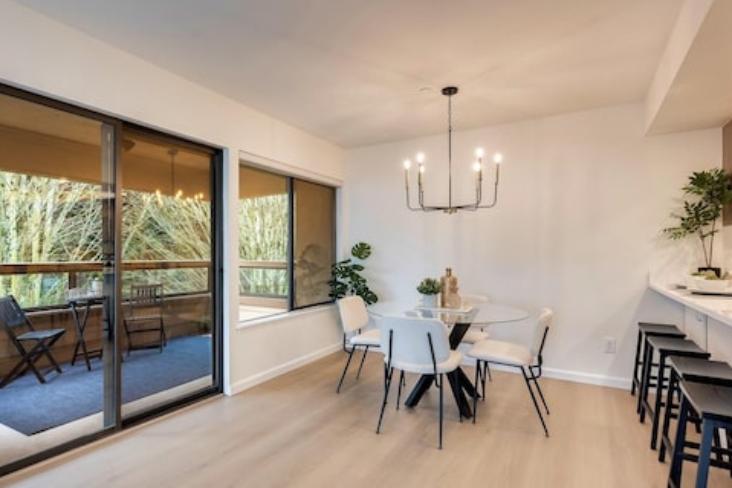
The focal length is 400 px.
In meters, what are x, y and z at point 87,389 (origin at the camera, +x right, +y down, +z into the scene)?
(-1.92, 1.00, 2.55)

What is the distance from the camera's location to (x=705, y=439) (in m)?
1.64

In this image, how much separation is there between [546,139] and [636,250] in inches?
51.9

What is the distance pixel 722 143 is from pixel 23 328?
5.34 meters

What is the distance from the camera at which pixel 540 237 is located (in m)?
4.26

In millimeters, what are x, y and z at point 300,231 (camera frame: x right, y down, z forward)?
(-794, -133, 4663)

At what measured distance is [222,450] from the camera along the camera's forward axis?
7.92ft

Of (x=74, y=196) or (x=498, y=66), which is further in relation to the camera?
(x=498, y=66)

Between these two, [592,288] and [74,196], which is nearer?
[74,196]

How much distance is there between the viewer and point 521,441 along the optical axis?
2.74m

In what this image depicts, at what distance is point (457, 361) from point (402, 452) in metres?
0.71

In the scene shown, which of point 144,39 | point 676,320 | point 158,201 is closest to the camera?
point 144,39

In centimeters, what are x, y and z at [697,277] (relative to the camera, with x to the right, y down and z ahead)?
(247, 27, 330)

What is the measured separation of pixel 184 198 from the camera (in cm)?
323

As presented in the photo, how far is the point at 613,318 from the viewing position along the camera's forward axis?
156 inches

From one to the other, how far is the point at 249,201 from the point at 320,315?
1618 millimetres

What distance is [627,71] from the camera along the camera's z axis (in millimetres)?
3259

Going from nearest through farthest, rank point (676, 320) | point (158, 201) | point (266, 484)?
point (266, 484), point (158, 201), point (676, 320)

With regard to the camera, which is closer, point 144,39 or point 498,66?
point 144,39

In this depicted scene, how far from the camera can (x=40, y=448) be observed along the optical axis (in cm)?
220

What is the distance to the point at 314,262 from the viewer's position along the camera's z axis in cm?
489

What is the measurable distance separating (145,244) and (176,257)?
0.30 metres

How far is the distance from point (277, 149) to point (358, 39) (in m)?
1.73
